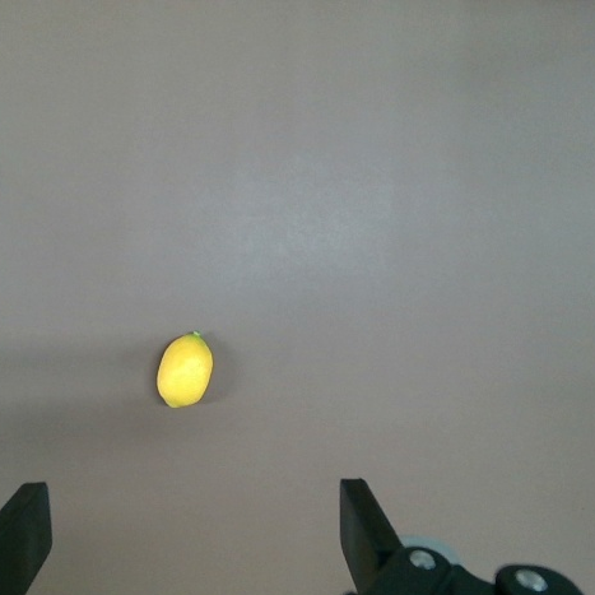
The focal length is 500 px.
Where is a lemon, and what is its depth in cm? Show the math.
Location: (184, 372)
Edges: (175, 406), (195, 331)
Span in pixels = √((195 - 175)² + (406 - 331)²) = 78 px
Actual span ≈ 9.0 cm
Depth = focal length × actual span / span in pixels = 500 × 9.0 / 78 = 57.7 cm
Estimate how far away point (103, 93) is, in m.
0.60
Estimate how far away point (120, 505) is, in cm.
62.7
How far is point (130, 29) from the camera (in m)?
0.59
